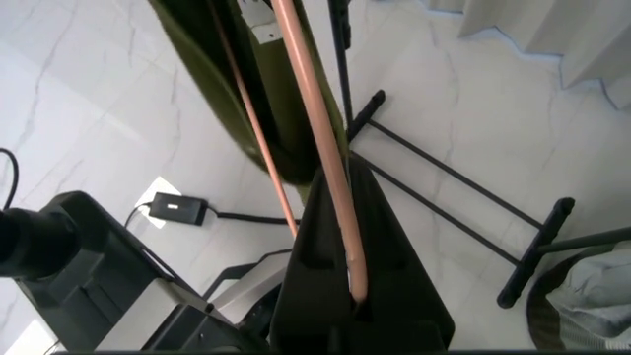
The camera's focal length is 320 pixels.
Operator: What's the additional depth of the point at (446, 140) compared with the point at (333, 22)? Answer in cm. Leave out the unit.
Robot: 46
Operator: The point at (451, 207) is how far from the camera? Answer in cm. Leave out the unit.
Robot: 107
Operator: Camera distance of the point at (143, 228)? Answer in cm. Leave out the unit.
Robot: 122
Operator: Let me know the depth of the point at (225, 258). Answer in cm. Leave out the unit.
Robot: 114
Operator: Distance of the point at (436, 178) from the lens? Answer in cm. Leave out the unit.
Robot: 110
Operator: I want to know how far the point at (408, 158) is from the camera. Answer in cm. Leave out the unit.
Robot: 114
